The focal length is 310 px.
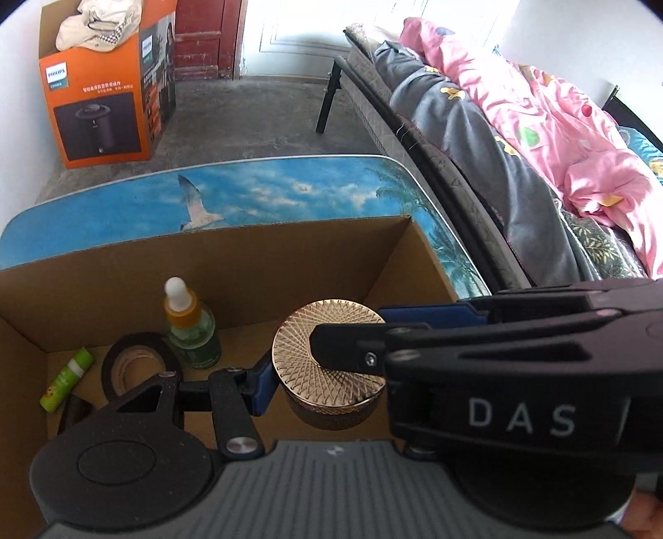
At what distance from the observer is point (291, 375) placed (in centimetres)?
12.7

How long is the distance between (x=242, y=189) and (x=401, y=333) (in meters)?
0.30

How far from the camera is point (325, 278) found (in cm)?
22.6

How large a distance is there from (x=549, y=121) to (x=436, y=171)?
323mm

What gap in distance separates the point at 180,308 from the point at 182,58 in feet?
5.93

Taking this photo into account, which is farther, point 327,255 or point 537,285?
point 537,285

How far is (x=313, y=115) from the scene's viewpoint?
1.35 metres

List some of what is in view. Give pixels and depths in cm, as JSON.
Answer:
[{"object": "gold-lidded jar", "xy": [310, 383], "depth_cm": 12.4}, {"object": "cardboard box", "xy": [232, 257], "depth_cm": 17.5}]

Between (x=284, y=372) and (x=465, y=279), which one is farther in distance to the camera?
(x=465, y=279)

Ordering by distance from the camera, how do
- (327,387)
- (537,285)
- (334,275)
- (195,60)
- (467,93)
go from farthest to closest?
1. (195,60)
2. (467,93)
3. (537,285)
4. (334,275)
5. (327,387)

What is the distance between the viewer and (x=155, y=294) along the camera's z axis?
0.575ft

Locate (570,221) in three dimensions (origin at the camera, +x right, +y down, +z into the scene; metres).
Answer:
(0.352, -0.092, 0.354)

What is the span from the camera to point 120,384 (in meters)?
0.18

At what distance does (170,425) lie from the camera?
0.06 m

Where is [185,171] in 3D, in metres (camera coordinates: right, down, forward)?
(-0.181, -0.137, 0.328)

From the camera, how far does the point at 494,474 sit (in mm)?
48

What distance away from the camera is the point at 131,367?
0.19m

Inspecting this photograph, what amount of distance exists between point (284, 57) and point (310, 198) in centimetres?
161.4
